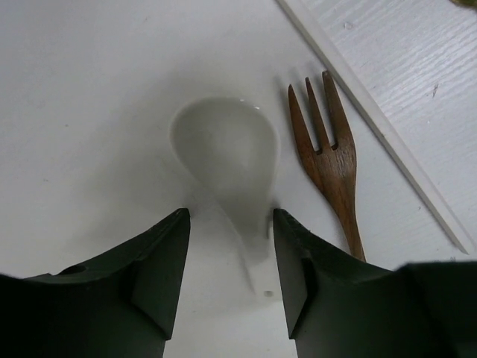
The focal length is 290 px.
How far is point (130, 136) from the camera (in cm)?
13.2
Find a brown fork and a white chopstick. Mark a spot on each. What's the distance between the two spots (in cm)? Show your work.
Brown fork: pixel (330, 165), depth ≈ 13.2 cm
White chopstick: pixel (338, 61), depth ≈ 11.2 cm
Offset in the image plane ≈ 3.9 cm
Depth offset = 13.2 − 11.2 = 2.0 cm
Total distance = √(offset in the image plane² + depth offset²) = √(3.9² + 2.0²) = 4.4 cm
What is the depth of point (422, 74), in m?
0.11
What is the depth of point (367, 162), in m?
0.13
